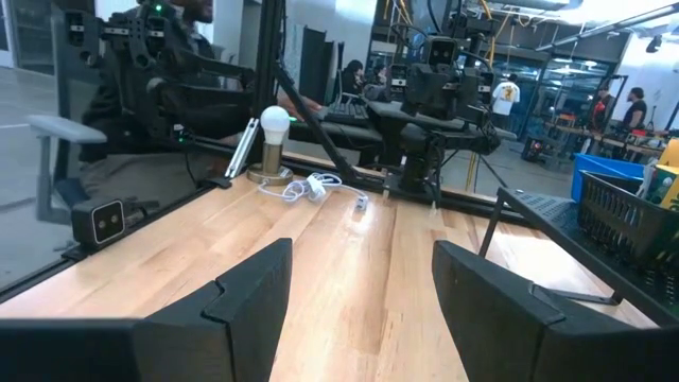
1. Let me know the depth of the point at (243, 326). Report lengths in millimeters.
~65 mm
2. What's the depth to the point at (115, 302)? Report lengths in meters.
~0.32 m
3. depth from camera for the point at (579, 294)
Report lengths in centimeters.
~48 cm
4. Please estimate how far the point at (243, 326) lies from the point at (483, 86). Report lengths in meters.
~0.61 m
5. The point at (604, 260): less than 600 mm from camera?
Yes
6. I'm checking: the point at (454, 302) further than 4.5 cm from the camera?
Yes
